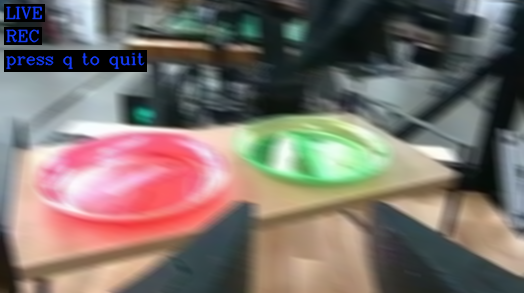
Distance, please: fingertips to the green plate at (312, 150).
36 cm
